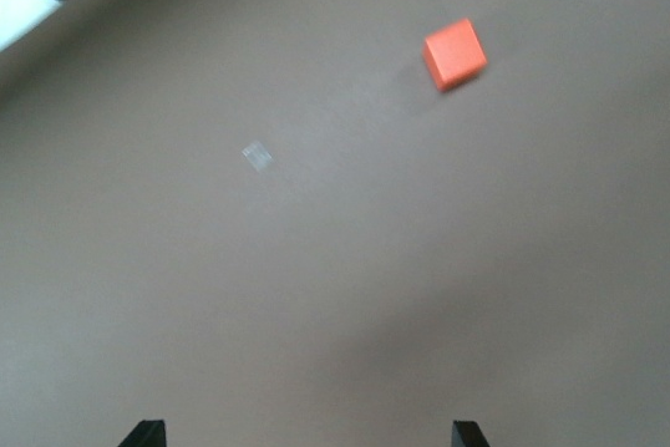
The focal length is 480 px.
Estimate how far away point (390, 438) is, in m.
0.608
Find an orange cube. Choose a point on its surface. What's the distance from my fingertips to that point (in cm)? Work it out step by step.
Where the fingertips would meet: at (310, 430), depth ~ 16.4 cm
Orange cube: at (455, 56), depth ~ 49.6 cm
Forward = object depth - fingertip depth = 49.6 - 16.4 = 33.2 cm
Right of the fingertips ~ 12.8 cm
Down from the fingertips ~ -26.0 cm
Distance = sqrt(forward**2 + right**2 + down**2) = sqrt(33.2**2 + 12.8**2 + (-26.0)**2) = 44.1 cm
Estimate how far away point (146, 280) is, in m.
0.609
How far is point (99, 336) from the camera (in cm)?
62.4
